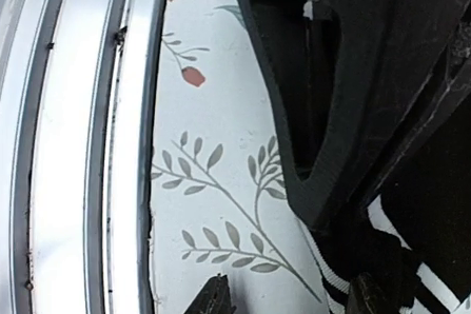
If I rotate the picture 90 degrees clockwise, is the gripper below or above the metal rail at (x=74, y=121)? below
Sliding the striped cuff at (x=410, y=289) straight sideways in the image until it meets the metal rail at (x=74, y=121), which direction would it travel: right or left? left
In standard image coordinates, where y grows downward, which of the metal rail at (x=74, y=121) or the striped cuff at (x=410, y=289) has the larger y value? the striped cuff
